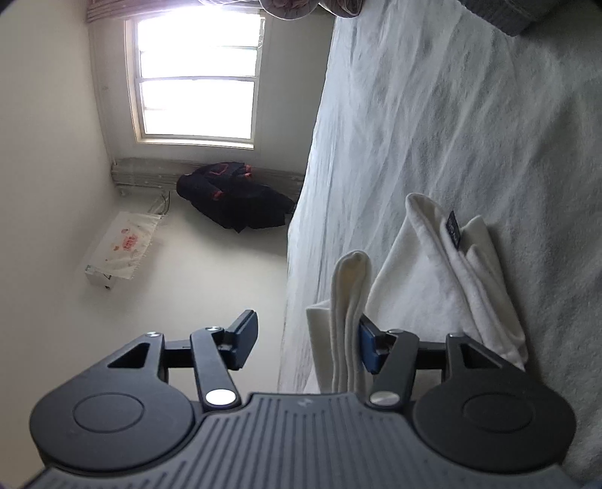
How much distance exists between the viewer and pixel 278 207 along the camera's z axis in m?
2.435

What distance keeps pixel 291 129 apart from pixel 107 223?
6.992ft

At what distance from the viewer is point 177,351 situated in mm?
87

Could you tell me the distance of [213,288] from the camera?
2.235m

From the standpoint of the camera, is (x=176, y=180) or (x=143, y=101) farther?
(x=176, y=180)

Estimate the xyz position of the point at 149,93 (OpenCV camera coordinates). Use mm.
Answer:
(-1469, -1498, 2059)

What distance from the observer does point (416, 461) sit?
0.119 feet

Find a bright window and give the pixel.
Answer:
(195,75)

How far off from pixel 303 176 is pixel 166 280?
1577 millimetres

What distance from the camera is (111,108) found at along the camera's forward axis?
6.550 ft

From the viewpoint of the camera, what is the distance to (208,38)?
1730mm

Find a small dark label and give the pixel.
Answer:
[453, 230]

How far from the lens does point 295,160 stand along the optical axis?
252.8cm

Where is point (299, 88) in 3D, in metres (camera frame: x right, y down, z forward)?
(-0.032, -1.314, 1.993)

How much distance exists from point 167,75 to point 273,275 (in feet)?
6.878

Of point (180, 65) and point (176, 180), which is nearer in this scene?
point (180, 65)

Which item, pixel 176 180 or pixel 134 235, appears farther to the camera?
pixel 176 180

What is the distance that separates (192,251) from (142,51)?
6.491 feet

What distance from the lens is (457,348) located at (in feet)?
0.243
